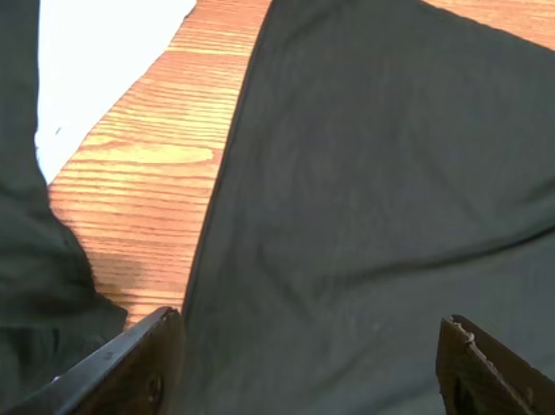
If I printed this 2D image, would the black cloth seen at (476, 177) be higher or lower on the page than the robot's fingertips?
In the 2D image, the black cloth seen at (476, 177) appears higher than the robot's fingertips.
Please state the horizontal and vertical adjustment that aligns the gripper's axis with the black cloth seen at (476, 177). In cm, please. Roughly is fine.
The gripper should go 15 centimeters to the right and 10 centimeters down.
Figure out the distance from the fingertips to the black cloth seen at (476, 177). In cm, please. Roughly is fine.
It measures 35 centimeters.
